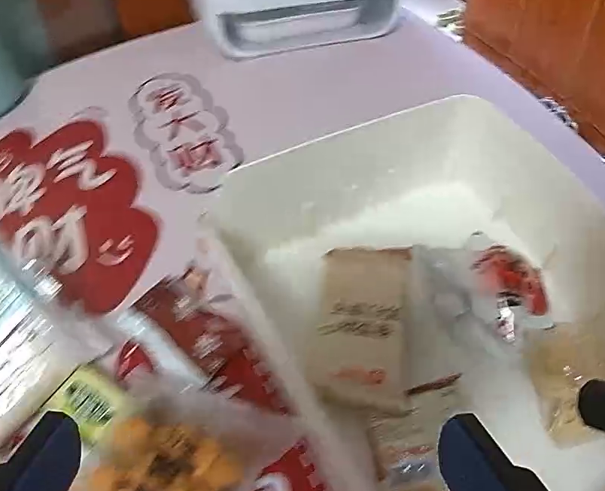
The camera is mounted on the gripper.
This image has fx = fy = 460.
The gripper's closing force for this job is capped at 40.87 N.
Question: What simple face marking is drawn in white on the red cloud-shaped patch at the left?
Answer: A smiley face

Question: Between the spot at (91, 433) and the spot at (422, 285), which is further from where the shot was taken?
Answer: the spot at (422, 285)

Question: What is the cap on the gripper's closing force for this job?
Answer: 40.87 N

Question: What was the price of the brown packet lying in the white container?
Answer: Can't tell from the photo

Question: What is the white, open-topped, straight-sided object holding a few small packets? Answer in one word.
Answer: Bin

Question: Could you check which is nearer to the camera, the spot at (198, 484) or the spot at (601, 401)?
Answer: the spot at (601, 401)

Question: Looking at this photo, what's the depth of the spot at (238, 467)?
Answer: about 21.8 cm

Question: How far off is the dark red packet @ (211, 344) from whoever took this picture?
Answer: about 28.5 cm

